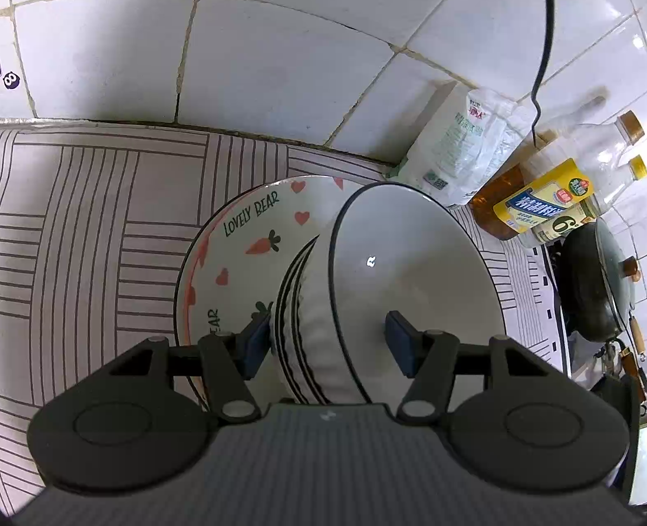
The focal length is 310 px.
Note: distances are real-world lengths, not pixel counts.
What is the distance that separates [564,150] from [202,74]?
36.4 centimetres

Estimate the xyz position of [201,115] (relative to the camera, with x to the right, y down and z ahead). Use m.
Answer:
(-0.098, -0.117, 0.216)

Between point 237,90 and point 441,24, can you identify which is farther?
point 237,90

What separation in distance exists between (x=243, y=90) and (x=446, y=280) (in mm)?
190

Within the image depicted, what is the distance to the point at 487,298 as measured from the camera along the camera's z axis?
15.9 cm

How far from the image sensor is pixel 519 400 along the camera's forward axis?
2.25 inches

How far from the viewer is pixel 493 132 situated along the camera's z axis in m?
0.224

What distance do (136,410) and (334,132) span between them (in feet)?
0.839

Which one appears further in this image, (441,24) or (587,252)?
(587,252)

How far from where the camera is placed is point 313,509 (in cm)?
3.8

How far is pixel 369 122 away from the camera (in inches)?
9.74

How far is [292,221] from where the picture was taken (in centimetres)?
19.9

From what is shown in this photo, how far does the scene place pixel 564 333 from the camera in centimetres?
42.2

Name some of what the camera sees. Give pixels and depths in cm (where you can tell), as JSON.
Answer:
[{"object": "dark wok", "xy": [594, 291]}, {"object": "striped mat", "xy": [76, 225], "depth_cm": 16.2}]

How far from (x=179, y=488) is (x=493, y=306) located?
16.9 centimetres

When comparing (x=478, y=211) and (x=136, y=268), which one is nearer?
(x=136, y=268)

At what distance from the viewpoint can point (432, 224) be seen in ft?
0.546

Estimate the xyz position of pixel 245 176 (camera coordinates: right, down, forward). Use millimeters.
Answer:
(-64, -70, 242)
